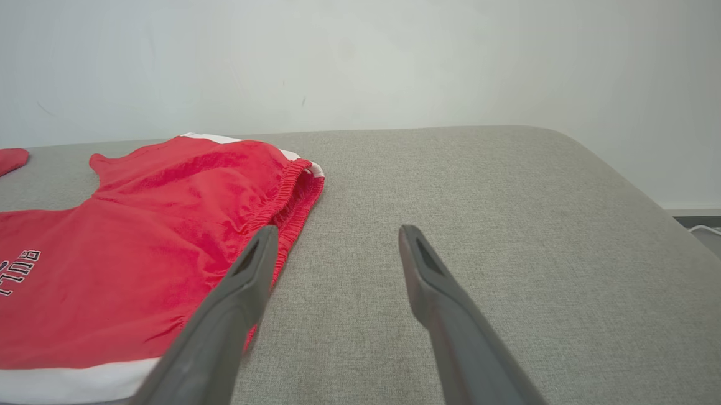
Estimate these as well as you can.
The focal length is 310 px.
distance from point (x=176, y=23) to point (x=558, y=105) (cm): 70.1
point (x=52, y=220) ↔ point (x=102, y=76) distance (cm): 43.7
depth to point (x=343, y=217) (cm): 27.3
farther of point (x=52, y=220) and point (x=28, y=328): point (x=52, y=220)
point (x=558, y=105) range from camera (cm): 57.5
